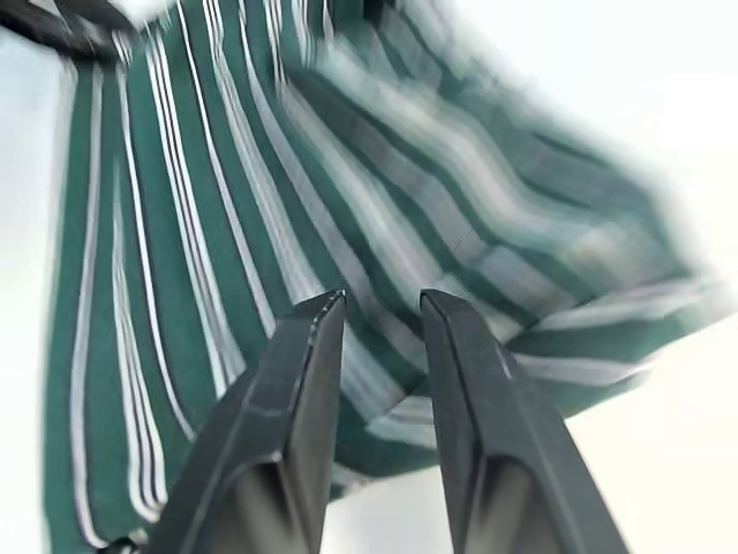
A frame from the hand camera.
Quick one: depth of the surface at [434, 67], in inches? 6.5 in
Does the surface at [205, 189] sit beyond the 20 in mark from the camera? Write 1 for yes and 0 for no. 0
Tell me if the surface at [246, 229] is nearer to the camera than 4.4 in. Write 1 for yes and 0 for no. 0
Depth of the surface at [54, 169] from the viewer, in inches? 8.2 in
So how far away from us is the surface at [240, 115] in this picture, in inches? 7.2 in
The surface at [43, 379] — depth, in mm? 153 mm
